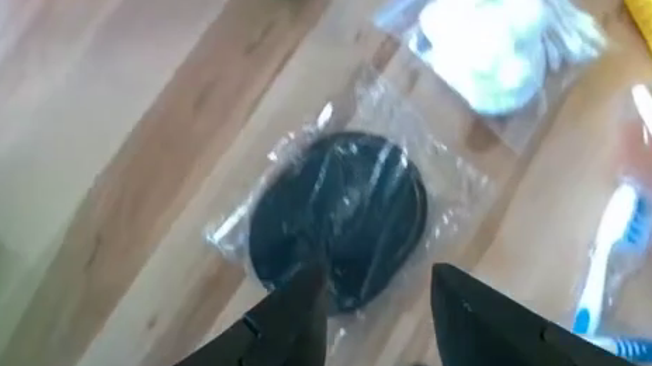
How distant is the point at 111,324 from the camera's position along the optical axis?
8.41 inches

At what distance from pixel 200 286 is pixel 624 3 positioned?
0.29 m

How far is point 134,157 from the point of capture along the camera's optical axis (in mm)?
227

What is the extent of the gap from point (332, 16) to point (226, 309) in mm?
161

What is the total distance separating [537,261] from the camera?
9.35 inches

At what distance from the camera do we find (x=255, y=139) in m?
0.23

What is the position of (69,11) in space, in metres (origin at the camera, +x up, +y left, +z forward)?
(0.085, 0.128, 0.234)

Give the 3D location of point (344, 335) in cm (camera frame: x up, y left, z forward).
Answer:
(-7.6, -1.0, 22.3)

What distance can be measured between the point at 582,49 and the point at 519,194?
0.277ft

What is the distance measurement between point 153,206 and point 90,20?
100mm

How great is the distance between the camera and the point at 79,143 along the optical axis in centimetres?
22.5

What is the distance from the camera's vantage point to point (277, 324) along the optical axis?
2.81 inches

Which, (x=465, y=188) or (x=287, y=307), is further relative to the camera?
(x=465, y=188)

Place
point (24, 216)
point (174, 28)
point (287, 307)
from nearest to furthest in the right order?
point (287, 307) → point (24, 216) → point (174, 28)

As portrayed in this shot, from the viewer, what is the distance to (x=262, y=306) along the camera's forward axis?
0.258ft

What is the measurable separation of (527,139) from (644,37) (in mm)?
97

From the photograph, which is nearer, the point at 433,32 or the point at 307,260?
the point at 307,260

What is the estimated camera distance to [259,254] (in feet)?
0.72

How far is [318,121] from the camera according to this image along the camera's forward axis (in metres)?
0.24

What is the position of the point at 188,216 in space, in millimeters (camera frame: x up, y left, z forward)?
(-17, 67, 225)

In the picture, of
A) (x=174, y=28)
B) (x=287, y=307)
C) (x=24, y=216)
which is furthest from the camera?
(x=174, y=28)
